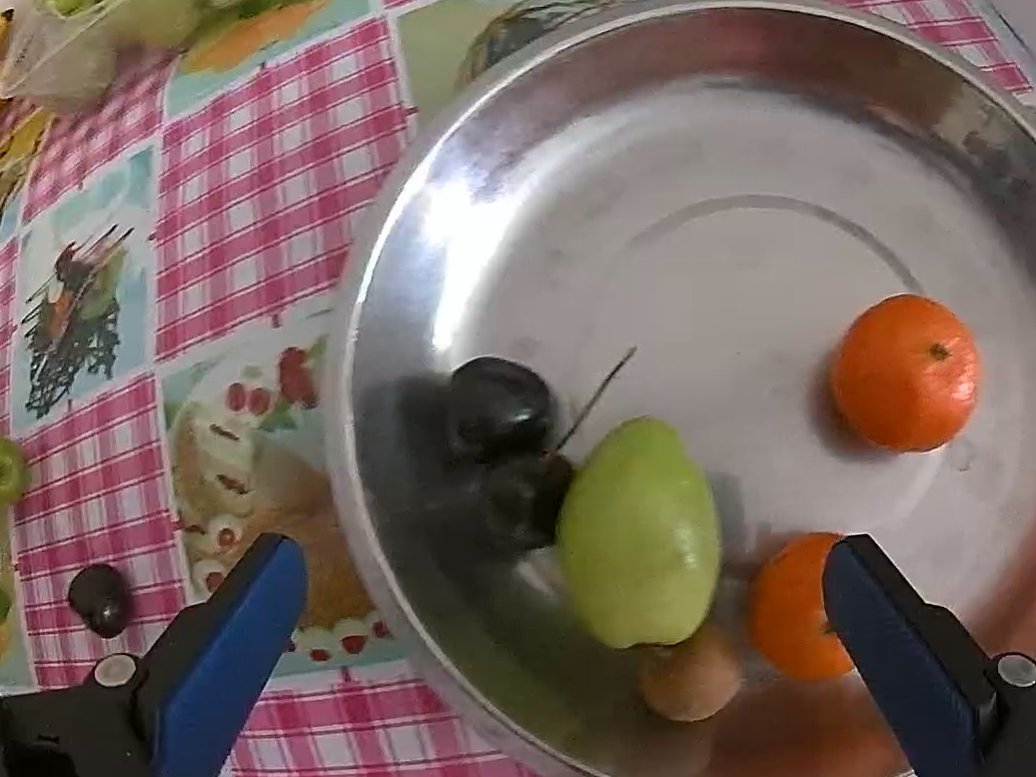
Which is less likely to get stuck when fed through a small hole, the green mango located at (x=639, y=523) or the small brown fruit located at (x=689, y=681)?
the small brown fruit

For the sentence 'the small brown fruit located at (x=689, y=681) is ___ than the green mango', which word would give a correct statement, smaller or bigger?
smaller

